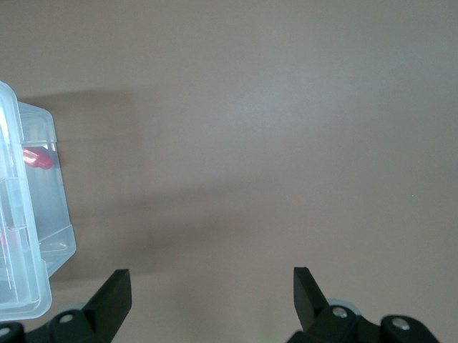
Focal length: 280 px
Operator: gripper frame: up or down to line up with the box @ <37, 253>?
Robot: down
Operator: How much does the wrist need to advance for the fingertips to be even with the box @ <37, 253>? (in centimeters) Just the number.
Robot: 29.5
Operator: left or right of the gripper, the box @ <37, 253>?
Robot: left
